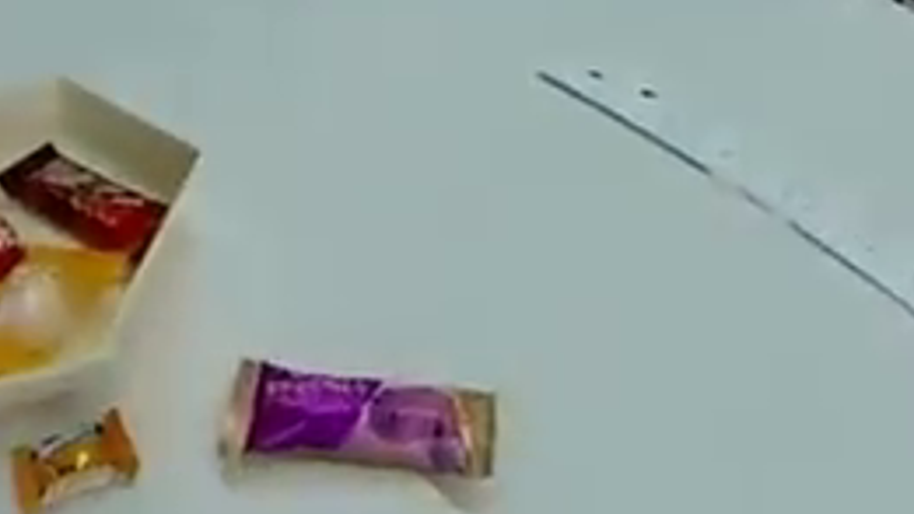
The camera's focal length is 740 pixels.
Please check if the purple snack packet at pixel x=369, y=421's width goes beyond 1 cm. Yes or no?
yes
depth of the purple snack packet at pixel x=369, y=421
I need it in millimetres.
about 232 mm
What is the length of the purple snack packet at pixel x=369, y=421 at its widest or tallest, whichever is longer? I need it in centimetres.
about 8.7 cm
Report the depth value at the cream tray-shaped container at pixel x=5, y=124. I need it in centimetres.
about 34.1 cm
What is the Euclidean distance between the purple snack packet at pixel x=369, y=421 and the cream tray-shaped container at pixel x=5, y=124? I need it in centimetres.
about 25.5 cm
